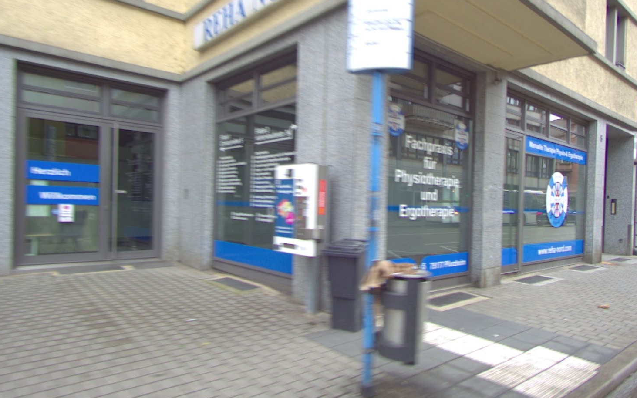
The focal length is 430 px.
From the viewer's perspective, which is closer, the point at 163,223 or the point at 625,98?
the point at 163,223

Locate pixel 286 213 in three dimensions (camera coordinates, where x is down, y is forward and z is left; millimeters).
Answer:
(164, 5197, 388)

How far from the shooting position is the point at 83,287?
20.6 feet

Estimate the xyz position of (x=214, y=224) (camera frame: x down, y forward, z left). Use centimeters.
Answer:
(45, 806, 195)

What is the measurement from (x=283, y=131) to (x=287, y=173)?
143cm

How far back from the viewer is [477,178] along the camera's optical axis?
7.11m

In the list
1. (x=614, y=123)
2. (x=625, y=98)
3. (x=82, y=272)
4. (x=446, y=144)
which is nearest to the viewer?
(x=446, y=144)

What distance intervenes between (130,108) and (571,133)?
9477mm

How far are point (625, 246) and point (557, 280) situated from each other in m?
6.82

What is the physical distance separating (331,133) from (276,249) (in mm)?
1518

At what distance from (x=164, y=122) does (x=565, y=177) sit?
28.6 feet

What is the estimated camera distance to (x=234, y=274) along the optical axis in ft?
24.5

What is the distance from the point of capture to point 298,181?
5.00m

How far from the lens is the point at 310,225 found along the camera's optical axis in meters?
4.83

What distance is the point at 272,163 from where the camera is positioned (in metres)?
6.66

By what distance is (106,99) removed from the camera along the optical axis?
807 cm

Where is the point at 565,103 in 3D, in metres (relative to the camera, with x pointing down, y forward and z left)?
(-1.94, 9.26, -5.21)

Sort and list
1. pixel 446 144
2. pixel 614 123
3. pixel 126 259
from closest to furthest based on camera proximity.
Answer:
1. pixel 446 144
2. pixel 126 259
3. pixel 614 123

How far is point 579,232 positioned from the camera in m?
10.6

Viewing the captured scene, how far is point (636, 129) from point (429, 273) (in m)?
10.3

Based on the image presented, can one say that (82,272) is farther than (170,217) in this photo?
No

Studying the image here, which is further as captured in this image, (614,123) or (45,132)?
(45,132)

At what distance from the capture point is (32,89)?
24.0 ft
